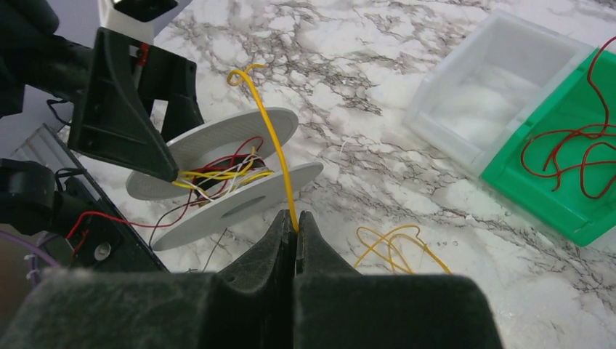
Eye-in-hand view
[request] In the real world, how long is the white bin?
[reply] Approximately 18.6 cm.
